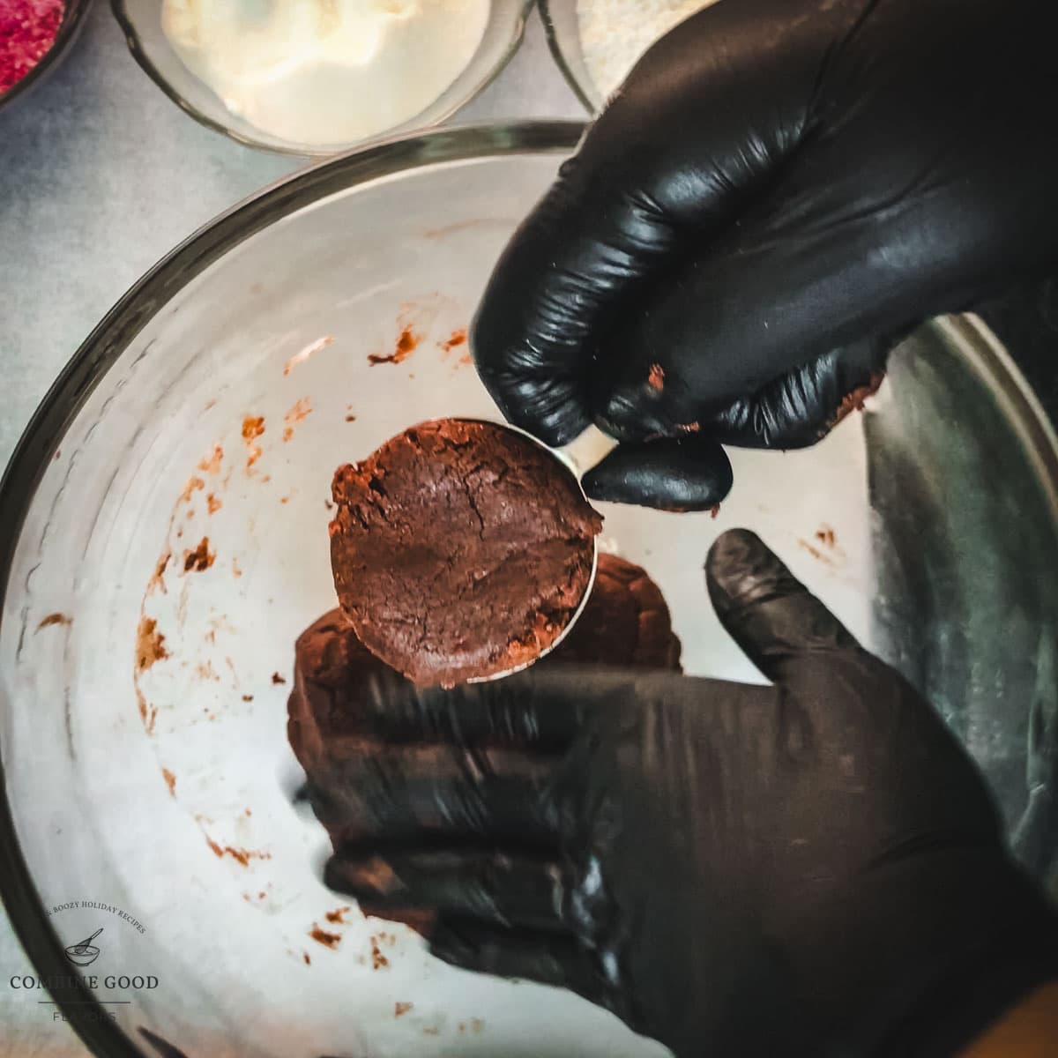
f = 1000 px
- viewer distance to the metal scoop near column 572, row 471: 22 centimetres.
